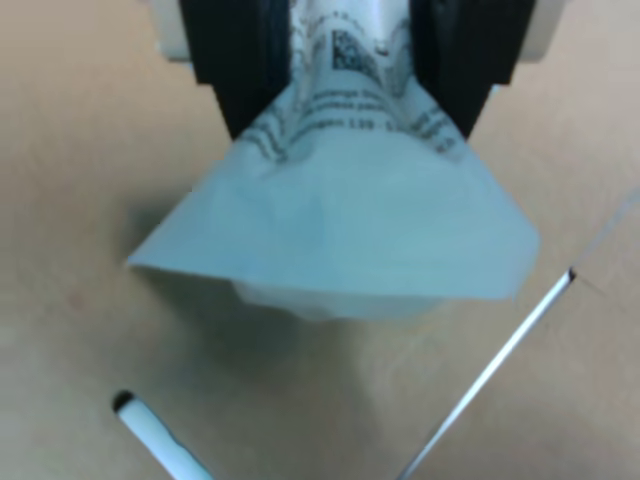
What is the depth value of the spot at pixel column 77, row 436? -> 4.9 in
Along the viewing direction, how far away is the spot at pixel column 130, row 49? -> 7.0 in
In this image, is the spot at pixel column 572, row 410 over 13 in away from the camera? True or false? -> false
Camera-to-spot at pixel column 239, row 324 range? -> 5.5 in
What's the spatial distance between the spot at pixel column 81, row 466 and the spot at pixel column 130, row 49? -> 4.5 in
What is the distance between the camera and the spot at pixel column 239, row 455? -> 5.0 in
